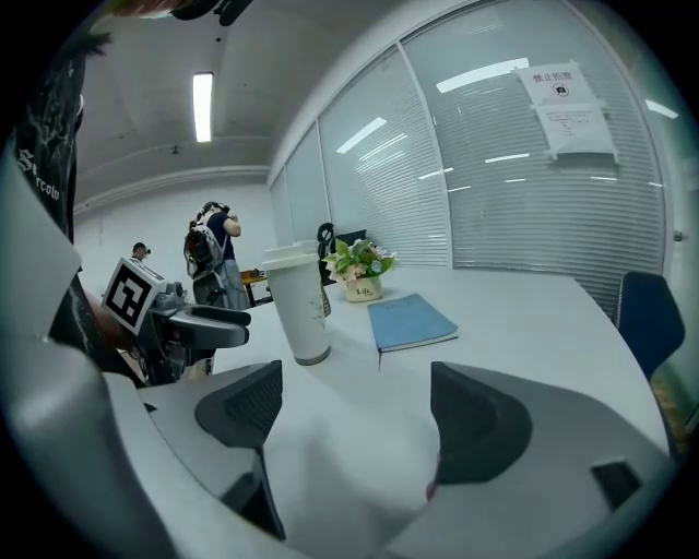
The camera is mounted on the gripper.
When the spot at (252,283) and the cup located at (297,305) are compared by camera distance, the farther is the spot at (252,283).
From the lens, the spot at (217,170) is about 229 centimetres away.
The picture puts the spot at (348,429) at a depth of 15 centimetres.
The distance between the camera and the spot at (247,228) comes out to 305 centimetres.
